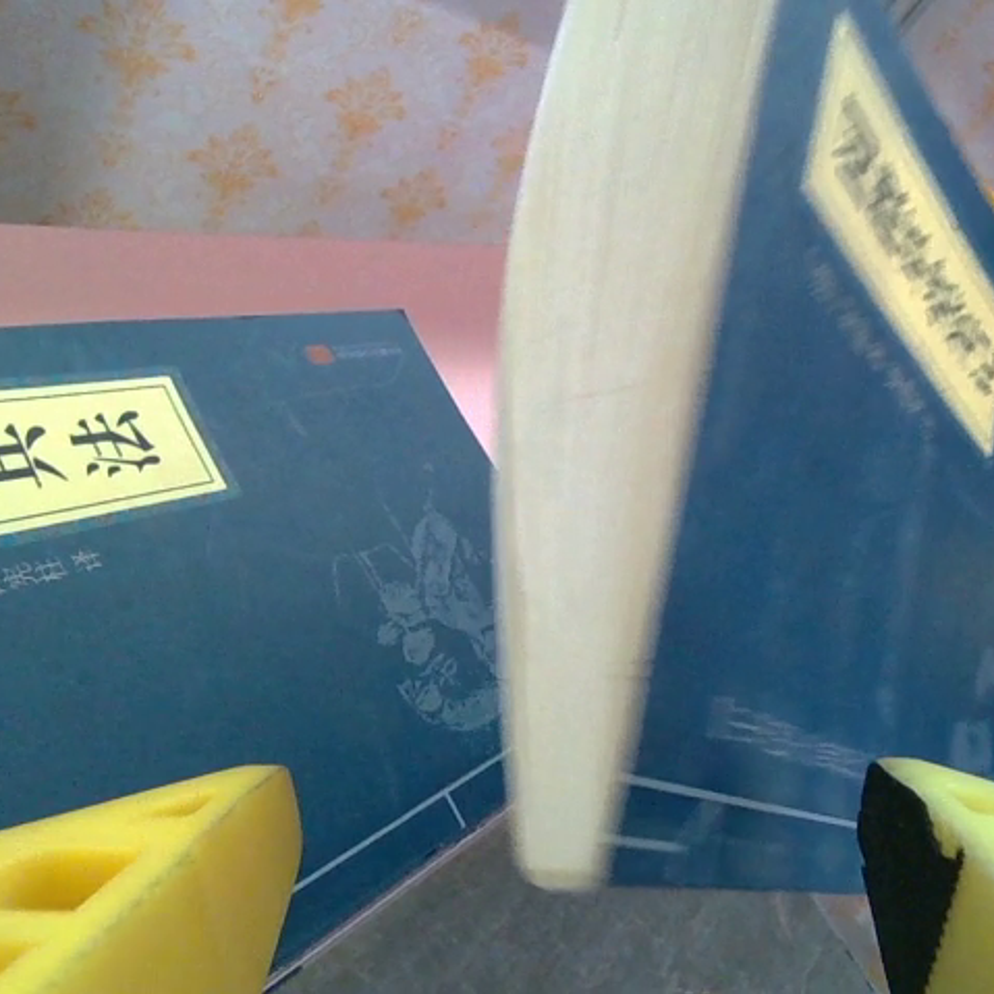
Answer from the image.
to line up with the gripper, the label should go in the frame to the right.
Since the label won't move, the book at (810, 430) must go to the left in the image to meet it.
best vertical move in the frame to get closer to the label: up
